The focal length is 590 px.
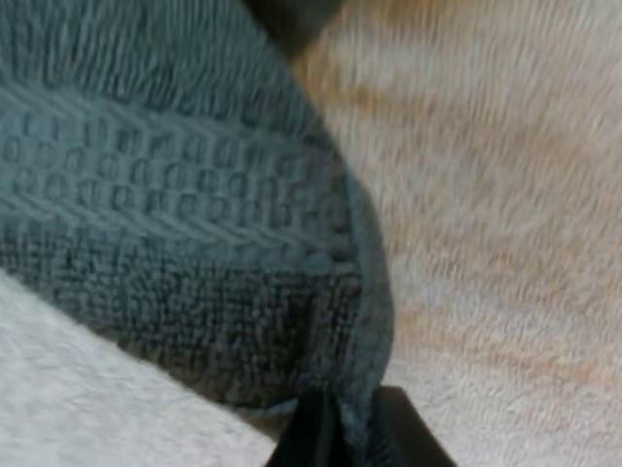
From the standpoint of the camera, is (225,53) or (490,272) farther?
(490,272)

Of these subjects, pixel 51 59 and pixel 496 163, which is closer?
pixel 51 59

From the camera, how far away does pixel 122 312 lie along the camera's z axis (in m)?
0.160

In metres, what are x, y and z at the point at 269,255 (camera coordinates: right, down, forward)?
(-0.012, 0.003, 0.152)

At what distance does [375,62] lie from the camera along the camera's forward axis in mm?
175

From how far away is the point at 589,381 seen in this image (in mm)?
217

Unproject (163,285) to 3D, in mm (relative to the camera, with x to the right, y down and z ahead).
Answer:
(-40, 11, 155)

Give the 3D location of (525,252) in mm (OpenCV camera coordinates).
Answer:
(69, 3, 199)

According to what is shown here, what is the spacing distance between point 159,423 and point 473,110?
134 millimetres

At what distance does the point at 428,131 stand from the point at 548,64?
40mm

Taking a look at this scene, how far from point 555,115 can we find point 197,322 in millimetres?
124

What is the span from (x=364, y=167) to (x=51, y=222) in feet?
0.293

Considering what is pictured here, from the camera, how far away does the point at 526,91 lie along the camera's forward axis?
0.181 metres

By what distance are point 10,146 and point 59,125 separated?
0.014m

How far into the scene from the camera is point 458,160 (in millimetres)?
187

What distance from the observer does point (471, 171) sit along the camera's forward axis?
188 millimetres

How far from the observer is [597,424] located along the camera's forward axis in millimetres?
223

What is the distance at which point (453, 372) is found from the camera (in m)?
0.212

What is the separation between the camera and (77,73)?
0.471 feet

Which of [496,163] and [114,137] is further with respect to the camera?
[496,163]

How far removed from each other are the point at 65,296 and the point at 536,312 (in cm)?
15.1
